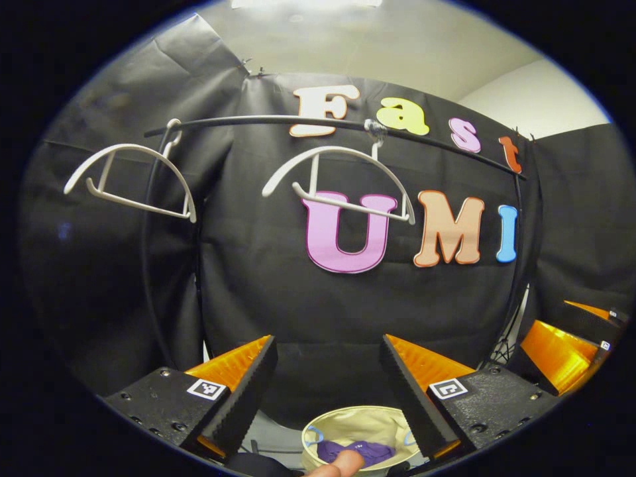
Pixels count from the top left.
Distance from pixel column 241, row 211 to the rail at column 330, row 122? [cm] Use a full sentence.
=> Pixel column 241, row 211 lies at a distance from the rail at column 330, row 122 of about 42.1 cm.
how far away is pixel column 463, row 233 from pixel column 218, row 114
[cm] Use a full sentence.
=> As the crow flies, pixel column 218, row 114 to pixel column 463, row 233 is 98.1 cm.
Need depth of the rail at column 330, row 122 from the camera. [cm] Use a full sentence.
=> The rail at column 330, row 122 has a depth from the camera of 29.9 cm.
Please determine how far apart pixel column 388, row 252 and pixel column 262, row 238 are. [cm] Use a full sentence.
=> The direct distance between pixel column 388, row 252 and pixel column 262, row 238 works out to 39.1 cm.
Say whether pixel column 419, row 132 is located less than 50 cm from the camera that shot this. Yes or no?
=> No
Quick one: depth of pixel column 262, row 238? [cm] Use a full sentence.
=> From the viewpoint of this photo, pixel column 262, row 238 is 62.0 cm away.
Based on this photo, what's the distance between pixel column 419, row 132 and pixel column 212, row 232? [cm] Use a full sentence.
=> The vector from pixel column 419, row 132 to pixel column 212, row 232 has a length of 85.9 cm.
